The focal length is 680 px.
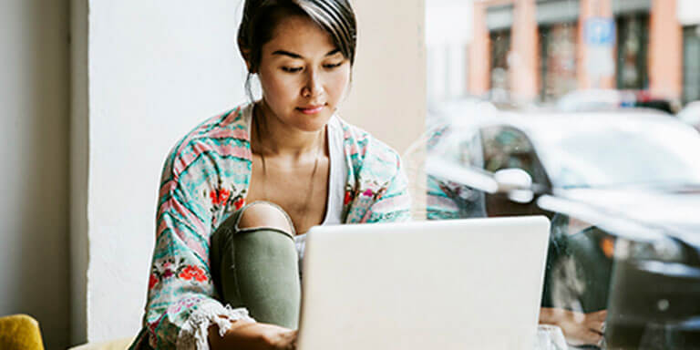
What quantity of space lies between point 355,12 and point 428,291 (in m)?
0.65

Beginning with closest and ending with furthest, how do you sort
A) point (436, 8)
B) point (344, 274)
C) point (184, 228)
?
point (344, 274) < point (184, 228) < point (436, 8)

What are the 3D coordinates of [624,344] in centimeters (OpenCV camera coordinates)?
(75, 46, 185)

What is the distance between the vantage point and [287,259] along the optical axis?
112cm

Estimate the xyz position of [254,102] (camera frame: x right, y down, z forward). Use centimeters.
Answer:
(-18, -14, 127)

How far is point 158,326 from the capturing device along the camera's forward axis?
3.70ft

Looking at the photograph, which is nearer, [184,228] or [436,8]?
[184,228]

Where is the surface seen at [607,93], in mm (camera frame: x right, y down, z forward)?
(958, -304, 2518)

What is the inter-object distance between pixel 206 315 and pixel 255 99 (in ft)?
1.38

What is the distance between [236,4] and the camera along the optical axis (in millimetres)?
1498

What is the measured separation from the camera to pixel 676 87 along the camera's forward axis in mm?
3361

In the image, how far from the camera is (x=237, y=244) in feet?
3.68

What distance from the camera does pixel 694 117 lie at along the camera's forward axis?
7.86ft

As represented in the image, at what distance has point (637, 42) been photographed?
356 centimetres

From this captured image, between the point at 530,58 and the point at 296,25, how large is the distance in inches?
52.4

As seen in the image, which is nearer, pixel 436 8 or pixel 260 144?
pixel 260 144

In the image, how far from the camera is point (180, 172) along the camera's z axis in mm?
1224

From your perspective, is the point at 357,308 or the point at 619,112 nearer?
the point at 357,308

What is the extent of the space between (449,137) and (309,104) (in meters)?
0.77

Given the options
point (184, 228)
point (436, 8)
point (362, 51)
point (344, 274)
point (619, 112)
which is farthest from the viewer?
point (619, 112)

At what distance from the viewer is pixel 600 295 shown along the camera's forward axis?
71.8 inches

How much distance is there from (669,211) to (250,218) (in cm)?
147

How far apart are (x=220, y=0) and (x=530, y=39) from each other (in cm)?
127
